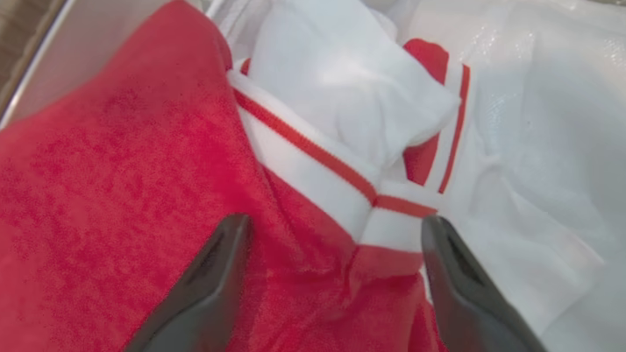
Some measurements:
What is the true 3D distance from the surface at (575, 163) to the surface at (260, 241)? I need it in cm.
14.5
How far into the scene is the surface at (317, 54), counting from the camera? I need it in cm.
12.9
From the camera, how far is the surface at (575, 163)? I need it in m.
0.176
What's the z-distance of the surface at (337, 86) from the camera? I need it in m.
0.126
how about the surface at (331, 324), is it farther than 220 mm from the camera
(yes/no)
No.
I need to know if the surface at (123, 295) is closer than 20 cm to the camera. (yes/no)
Yes.
